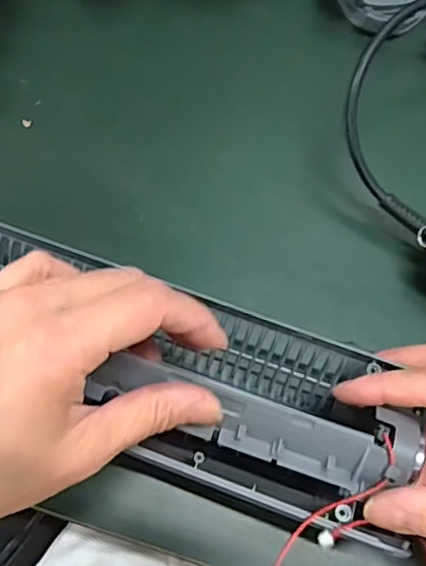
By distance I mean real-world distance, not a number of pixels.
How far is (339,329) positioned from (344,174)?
0.358ft

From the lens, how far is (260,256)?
37.2 cm

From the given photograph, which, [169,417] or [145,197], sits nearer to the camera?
[169,417]

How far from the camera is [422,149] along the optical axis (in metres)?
0.444

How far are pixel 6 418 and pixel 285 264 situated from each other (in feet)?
0.720

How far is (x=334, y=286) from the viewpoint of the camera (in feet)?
1.213

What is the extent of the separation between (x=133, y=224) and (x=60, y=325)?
0.173 meters

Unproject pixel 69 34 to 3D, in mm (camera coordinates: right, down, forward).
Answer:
(-104, -181, 414)

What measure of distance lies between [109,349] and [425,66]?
13.68 inches

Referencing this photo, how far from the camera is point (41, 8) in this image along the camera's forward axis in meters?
0.416

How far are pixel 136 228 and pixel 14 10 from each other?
193mm

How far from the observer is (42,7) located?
416 millimetres

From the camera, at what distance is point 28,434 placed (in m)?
0.200

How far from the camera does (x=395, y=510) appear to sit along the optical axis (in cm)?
25.7

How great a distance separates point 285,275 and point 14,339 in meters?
0.205

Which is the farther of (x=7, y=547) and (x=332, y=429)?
(x=7, y=547)

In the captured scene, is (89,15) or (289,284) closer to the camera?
(289,284)

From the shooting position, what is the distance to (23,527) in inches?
16.21

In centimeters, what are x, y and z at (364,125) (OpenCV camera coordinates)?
(11.5, -12.1, 45.2)

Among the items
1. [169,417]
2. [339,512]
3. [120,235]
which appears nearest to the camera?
[169,417]

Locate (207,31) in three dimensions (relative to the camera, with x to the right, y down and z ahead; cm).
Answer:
(-0.5, -19.0, 43.7)

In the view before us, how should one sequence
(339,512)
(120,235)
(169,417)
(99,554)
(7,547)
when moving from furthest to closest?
(99,554) → (7,547) → (120,235) → (339,512) → (169,417)

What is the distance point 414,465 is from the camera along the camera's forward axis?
0.273 metres
